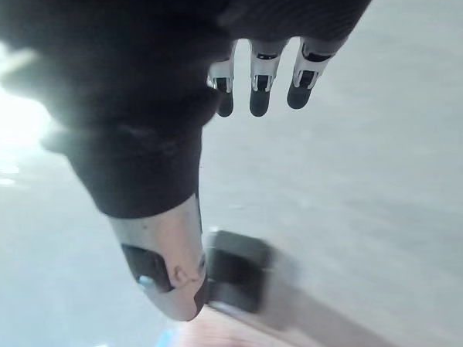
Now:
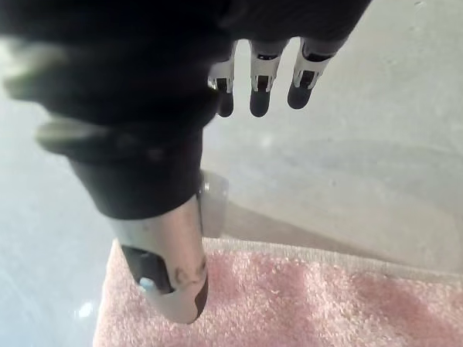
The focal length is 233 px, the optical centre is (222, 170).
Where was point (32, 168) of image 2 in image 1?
[48, 209]
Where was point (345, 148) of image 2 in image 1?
[350, 235]
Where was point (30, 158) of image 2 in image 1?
[50, 199]
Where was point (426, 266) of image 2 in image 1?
out of view
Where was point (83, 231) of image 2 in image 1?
[79, 281]
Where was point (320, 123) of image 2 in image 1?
[326, 206]
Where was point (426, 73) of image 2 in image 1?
[426, 174]
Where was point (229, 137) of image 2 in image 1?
[239, 207]
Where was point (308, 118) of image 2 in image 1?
[314, 200]
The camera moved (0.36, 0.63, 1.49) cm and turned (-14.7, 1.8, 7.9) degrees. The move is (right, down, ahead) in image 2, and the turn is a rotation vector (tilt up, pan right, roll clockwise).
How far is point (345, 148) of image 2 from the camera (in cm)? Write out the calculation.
Match in image 1: (350, 235)
Lens distortion: small
With the camera's turn undone = (350, 235) rotated by (14.7, -1.8, -7.9) degrees = (341, 157)
Shift in y = 157 − 148 = 9 px, too small to triangulate
Depth ≈ 20.5 cm
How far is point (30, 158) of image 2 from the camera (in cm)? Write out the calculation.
Match in image 1: (50, 199)
Lens distortion: small
With the camera's turn undone = (50, 199) rotated by (14.7, -1.8, -7.9) degrees = (42, 163)
Shift in x = 42 − 30 = 12 px
Pixels from centre = 42 − 222 = -180 px
Depth = (focal length × move right − pixels from centre × move ahead) / shift = (233 × 0.36 − (-180) × 1.49) / 12 = (83.88 − (-268.2)) / 12 = 352.08 / 12 = 29.3 cm
